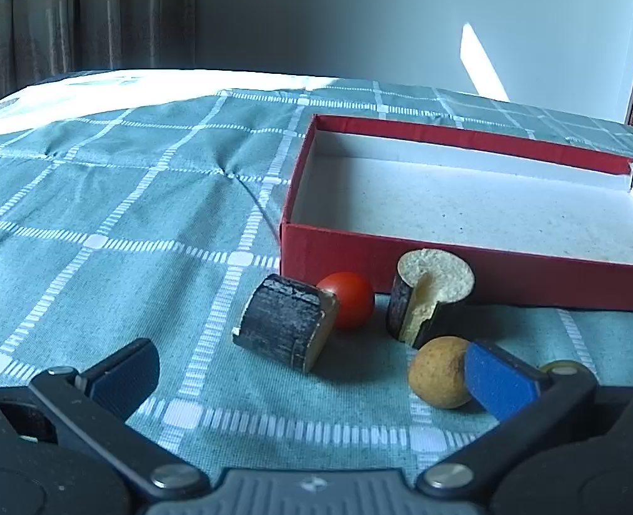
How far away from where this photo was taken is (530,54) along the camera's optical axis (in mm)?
955

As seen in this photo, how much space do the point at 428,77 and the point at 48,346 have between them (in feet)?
3.61

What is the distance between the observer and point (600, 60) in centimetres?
88.7

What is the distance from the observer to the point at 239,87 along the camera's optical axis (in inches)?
21.13

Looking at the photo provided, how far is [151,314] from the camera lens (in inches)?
7.82

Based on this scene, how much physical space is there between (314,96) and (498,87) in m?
0.73

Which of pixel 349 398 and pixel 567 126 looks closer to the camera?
pixel 349 398

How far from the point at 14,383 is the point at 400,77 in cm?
112.5

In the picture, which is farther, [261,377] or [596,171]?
[596,171]

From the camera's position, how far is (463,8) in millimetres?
960

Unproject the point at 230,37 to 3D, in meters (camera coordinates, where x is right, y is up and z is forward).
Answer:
(-0.240, 0.609, 1.179)

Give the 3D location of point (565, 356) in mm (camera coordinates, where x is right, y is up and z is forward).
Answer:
(119, -49, 197)

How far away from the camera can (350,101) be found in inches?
20.19

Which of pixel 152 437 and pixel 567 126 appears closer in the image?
pixel 152 437

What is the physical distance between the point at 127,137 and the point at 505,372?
0.38 meters

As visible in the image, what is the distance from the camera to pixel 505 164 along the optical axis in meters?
0.37

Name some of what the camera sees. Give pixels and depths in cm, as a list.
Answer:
- tan round fruit (439,370): 16.3 cm
- pale-topped chunk (429,293): 18.8 cm
- shallow red box (513,271): 21.1 cm
- red tomato (348,300): 19.6 cm
- dark cut chunk (285,330): 16.9 cm

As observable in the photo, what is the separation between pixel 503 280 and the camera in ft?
0.70
